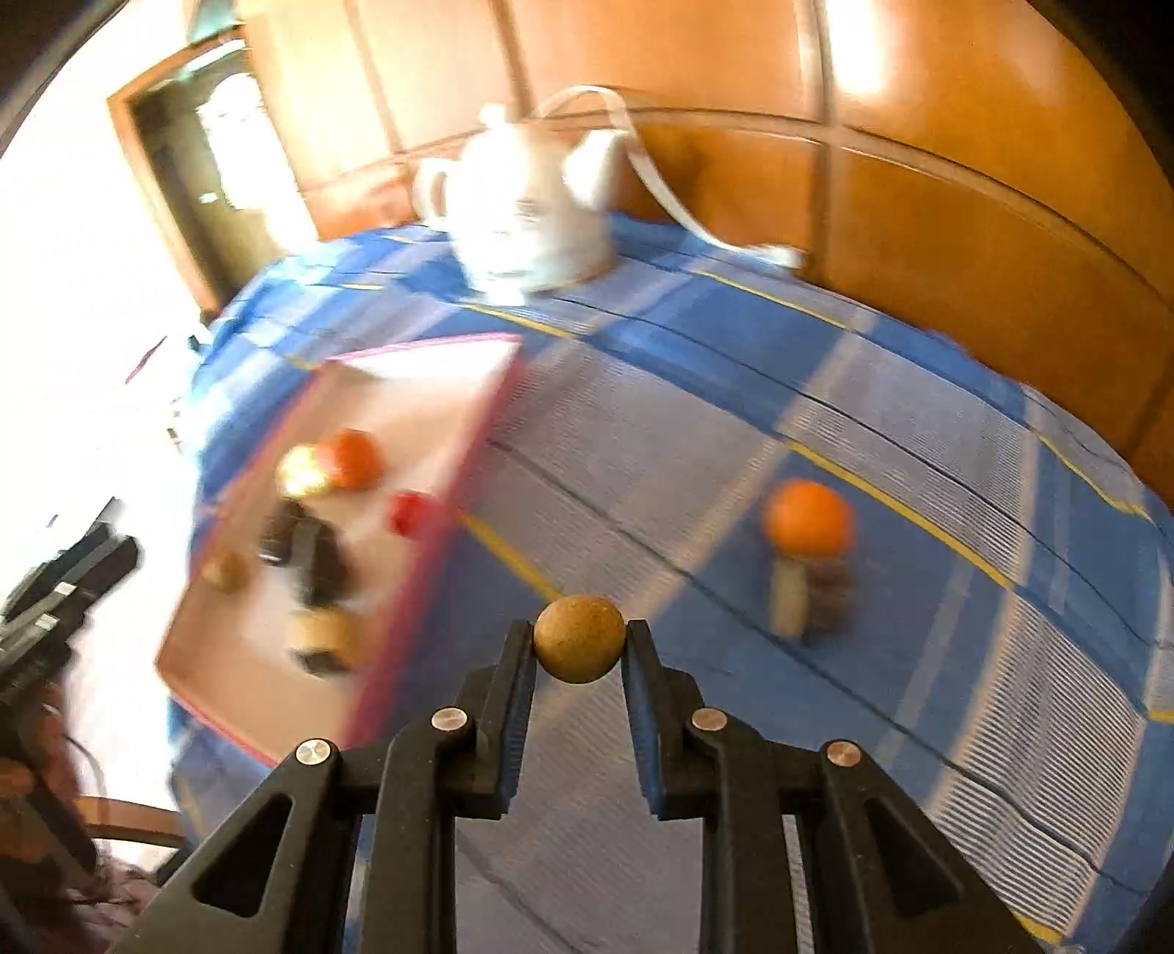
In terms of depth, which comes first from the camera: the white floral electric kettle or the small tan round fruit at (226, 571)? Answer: the small tan round fruit
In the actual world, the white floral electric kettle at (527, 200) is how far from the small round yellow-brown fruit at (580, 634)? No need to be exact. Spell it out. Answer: thirty-six centimetres
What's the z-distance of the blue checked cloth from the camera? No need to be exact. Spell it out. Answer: twenty-seven centimetres
